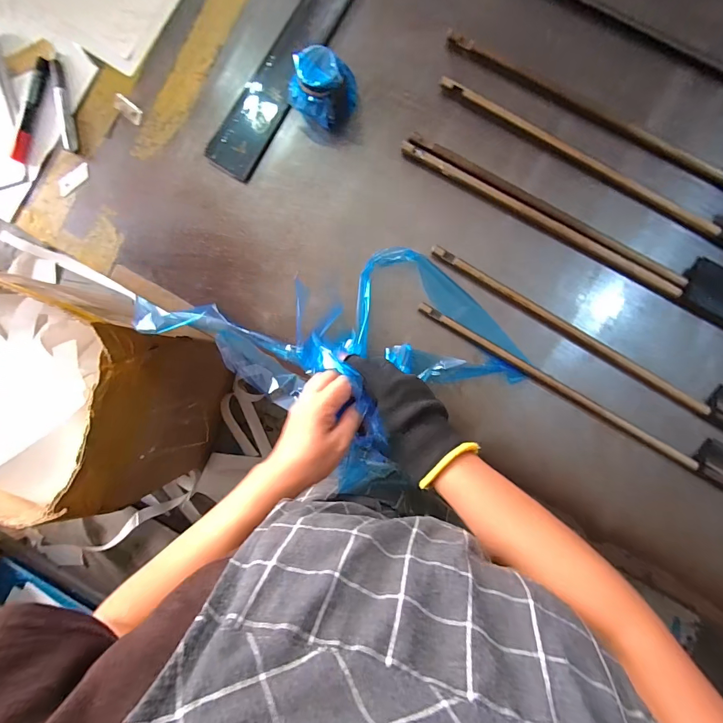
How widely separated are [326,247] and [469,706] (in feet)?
1.433

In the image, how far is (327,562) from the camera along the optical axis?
0.215m

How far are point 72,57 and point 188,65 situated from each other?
153mm

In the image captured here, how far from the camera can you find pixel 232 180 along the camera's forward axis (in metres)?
0.477

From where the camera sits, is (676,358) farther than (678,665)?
Yes

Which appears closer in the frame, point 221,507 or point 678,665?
point 678,665

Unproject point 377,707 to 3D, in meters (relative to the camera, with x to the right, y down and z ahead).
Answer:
(0.007, 0.146, 0.157)

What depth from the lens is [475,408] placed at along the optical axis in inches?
18.25

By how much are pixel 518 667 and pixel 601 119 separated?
0.572m

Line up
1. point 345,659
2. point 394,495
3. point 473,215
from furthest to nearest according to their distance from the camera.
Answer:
point 473,215
point 394,495
point 345,659

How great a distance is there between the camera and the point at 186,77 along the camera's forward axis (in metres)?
0.485

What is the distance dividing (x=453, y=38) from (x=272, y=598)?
603mm

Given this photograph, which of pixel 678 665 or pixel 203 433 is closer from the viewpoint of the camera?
pixel 678 665

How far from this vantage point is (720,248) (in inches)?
17.62

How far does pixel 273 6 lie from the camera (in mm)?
469

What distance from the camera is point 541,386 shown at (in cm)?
44.9

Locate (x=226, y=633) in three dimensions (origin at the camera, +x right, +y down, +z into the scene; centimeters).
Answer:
(-6.4, 12.9, 17.7)

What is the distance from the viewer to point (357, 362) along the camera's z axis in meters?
0.386

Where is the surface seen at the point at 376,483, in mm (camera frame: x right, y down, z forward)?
(17, 146, 445)

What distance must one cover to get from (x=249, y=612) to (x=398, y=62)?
59.8 cm

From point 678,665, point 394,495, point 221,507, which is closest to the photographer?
point 678,665

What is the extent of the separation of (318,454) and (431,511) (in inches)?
5.70

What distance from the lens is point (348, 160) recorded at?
472mm
